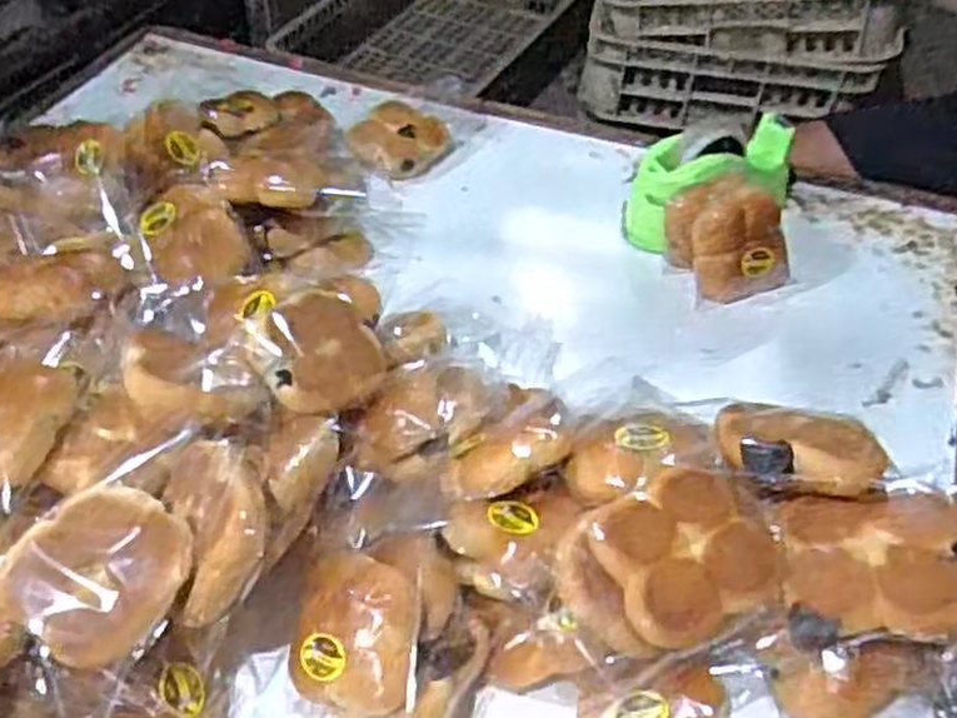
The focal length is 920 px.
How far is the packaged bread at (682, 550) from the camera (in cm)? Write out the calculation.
Edges: (574, 618), (763, 513)
Real span ≈ 14.9 cm
Span in the image = √((763 − 574)² + (618 − 513)²) = 216 px
Depth = focal length × real span / span in the image = 920 × 14.9 / 216 = 63.5 cm
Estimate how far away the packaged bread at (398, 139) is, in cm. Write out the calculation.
Edges: (372, 167), (432, 114)
Real span ≈ 10.3 cm
Span in the image = √((432 − 372)² + (167 − 114)²) = 80 px
Depth = focal length × real span / span in the image = 920 × 10.3 / 80 = 118.5 cm
